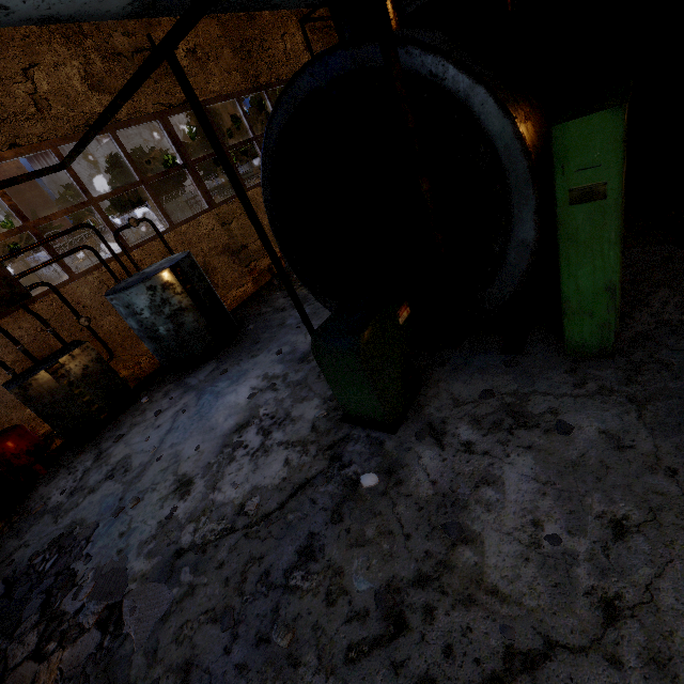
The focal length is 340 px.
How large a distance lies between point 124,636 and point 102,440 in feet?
14.3

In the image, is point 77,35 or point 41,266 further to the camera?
point 77,35

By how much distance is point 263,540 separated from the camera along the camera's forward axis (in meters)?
3.55

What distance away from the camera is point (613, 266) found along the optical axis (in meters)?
3.17

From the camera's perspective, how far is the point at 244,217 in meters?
10.5

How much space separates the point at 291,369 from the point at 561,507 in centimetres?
439

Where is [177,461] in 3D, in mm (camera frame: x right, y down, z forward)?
(-2498, 1814, 5207)

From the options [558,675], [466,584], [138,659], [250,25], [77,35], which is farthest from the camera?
[250,25]

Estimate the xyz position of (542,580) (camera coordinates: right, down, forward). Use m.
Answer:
(1.43, 1.70, 2.44)

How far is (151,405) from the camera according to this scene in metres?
7.10

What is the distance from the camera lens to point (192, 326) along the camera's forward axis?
24.4ft

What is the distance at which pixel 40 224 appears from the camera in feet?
22.7

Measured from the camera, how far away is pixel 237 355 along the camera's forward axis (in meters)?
7.48

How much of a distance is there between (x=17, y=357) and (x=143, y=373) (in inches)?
92.0

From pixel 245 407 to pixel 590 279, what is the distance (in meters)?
4.97

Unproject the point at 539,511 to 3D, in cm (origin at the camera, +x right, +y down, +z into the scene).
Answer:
(161, 139, 280)

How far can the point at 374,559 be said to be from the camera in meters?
2.98

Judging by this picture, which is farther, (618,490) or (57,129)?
(57,129)

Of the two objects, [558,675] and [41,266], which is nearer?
[558,675]

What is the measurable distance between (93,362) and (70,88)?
229 inches

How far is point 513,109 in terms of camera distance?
9.50 ft

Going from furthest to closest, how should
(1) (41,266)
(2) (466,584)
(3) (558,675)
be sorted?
(1) (41,266), (2) (466,584), (3) (558,675)

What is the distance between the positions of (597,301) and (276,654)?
427cm
